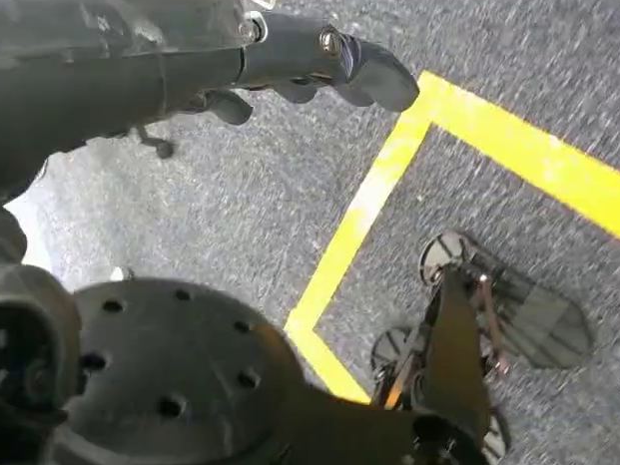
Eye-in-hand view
How far is the point at (x=581, y=42) from me, looking through this camera? [centimeters]
=> 50.2
Of the point at (x=540, y=139) and the point at (x=109, y=452), which lies nearer to the camera?
=> point at (x=109, y=452)
The point at (x=190, y=272) vs the point at (x=609, y=293): is the first one nearer the camera? Write 1 for yes and 0 for no.
=> 0
